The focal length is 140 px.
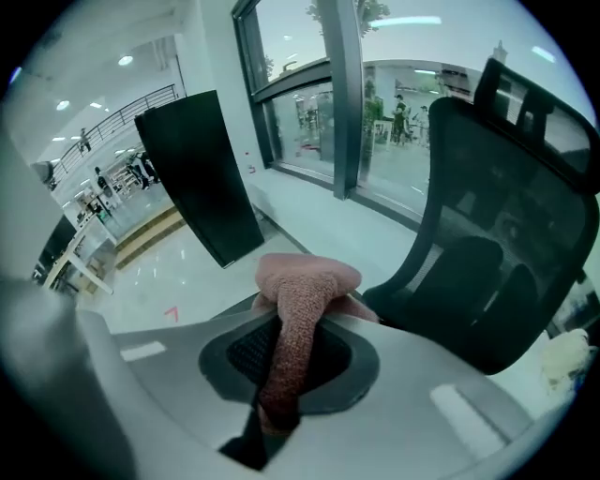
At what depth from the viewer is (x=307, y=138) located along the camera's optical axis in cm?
89.6

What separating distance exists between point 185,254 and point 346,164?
1.567 metres

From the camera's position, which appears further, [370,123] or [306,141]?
[306,141]

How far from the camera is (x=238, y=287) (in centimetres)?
92.4

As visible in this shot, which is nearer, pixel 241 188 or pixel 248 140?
pixel 241 188

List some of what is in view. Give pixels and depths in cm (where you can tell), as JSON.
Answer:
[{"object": "dark upright panel", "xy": [202, 178], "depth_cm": 62.7}, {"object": "black office chair", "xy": [487, 233]}, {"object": "reddish-pink cloth", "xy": [304, 282]}]

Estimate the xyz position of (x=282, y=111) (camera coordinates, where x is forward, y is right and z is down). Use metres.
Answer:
(0.905, -0.119, -0.997)

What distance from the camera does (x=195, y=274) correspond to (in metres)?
1.023

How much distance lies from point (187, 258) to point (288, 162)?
1.326 metres

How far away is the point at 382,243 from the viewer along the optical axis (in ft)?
1.829

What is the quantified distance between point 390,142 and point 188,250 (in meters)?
1.759

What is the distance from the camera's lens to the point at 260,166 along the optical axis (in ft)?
4.275

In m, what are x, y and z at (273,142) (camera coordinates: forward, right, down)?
(1.227, -0.237, -0.913)

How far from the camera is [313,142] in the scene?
2.853 ft

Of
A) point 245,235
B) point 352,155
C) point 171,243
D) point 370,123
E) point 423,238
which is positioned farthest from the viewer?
point 171,243

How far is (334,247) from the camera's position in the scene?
0.681 m

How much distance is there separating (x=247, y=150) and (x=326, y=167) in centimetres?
77.0

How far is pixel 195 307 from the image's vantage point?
32.45 inches
